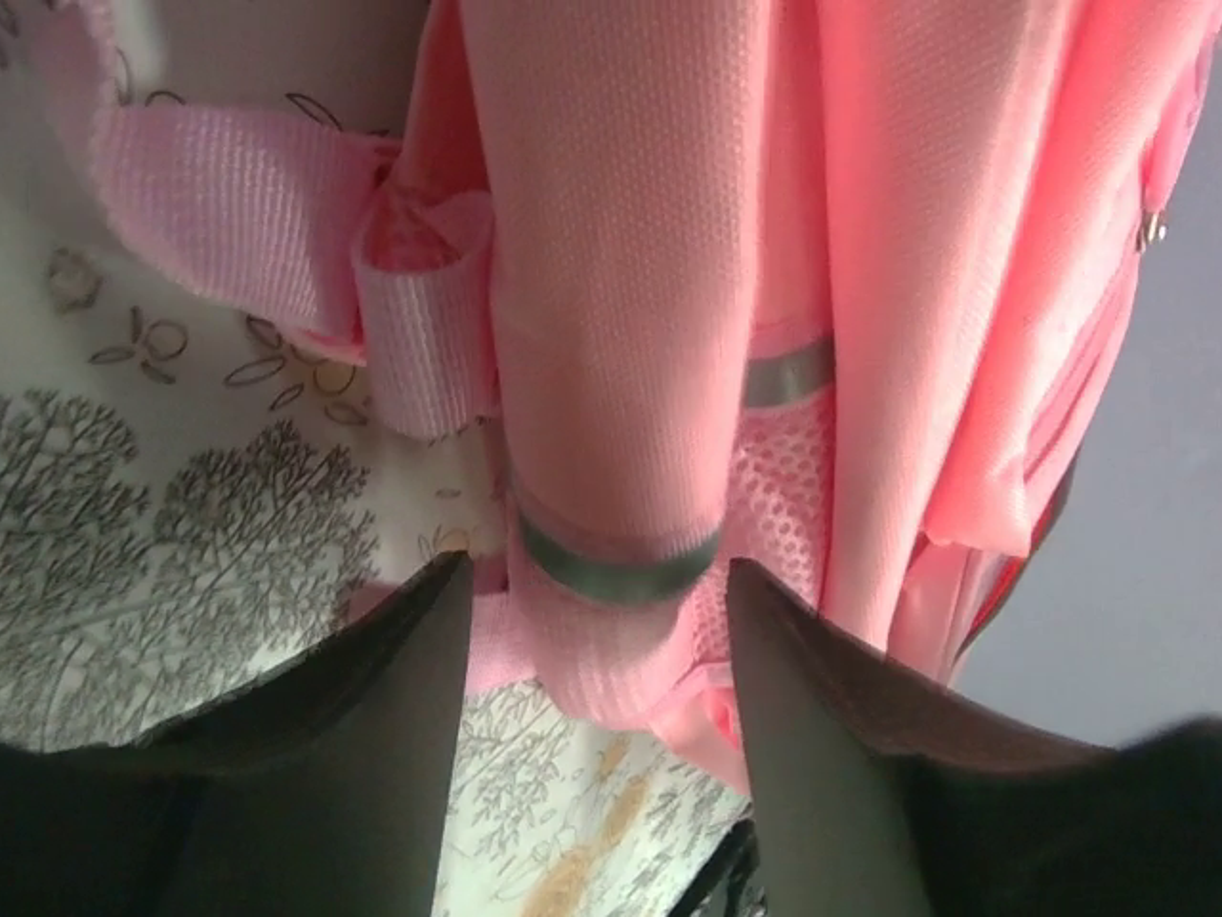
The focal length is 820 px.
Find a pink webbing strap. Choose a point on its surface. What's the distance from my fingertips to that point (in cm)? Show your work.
Where the fingertips would meet: pixel (603, 571), depth ≈ 14.9 cm
Pink webbing strap: pixel (237, 190), depth ≈ 9.8 cm
Forward = object depth − fingertip depth = 9.8 − 14.9 = -5.1 cm
Right of the fingertips ≈ -4.3 cm
Down from the fingertips ≈ -5.2 cm
Straight-line distance = √(forward² + right² + down²) = √((-5.1)² + (-4.3)² + (-5.2)²) = 8.5 cm
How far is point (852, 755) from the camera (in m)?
0.070
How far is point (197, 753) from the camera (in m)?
0.061
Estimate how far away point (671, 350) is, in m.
0.105
